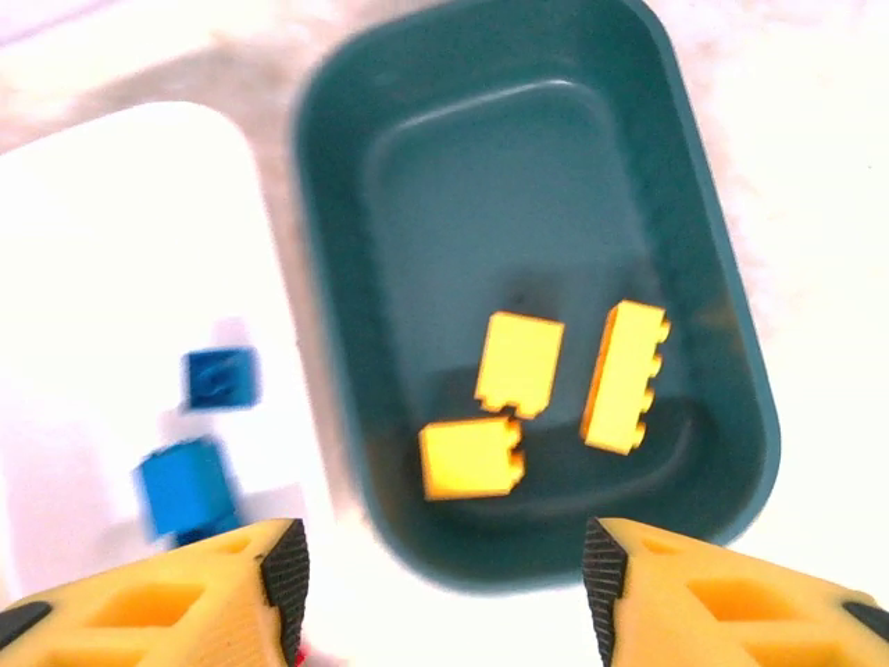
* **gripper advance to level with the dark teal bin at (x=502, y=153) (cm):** 23.2
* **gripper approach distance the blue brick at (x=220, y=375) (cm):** 17.9
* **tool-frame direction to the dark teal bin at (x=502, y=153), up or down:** up
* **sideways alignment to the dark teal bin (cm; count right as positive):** 3.1
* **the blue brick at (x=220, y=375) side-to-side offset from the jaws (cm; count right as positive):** -11.7
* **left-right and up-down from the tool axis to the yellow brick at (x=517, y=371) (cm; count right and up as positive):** 3.3, -4.8
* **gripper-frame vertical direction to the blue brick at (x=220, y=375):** down
